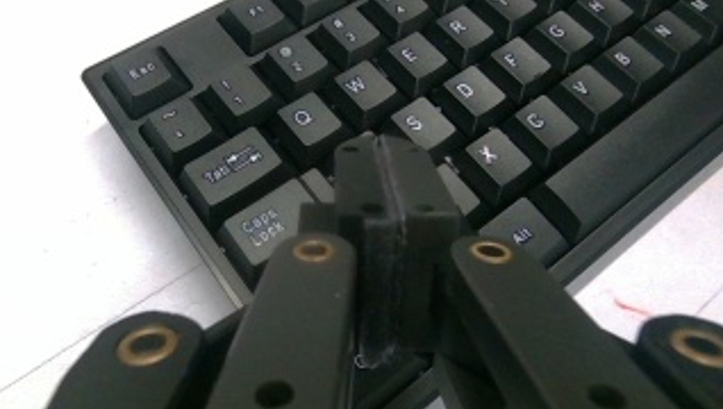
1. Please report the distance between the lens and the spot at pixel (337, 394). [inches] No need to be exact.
I'd estimate 2 inches.
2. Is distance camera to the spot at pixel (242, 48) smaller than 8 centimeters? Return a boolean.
false
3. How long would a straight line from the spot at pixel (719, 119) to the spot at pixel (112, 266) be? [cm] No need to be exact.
Approximately 18 centimeters.
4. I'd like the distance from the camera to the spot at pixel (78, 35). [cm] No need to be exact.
Estimated at 17 centimeters.
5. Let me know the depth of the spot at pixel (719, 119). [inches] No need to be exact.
The depth is 6 inches.
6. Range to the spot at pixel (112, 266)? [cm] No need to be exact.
Close to 13 centimeters.
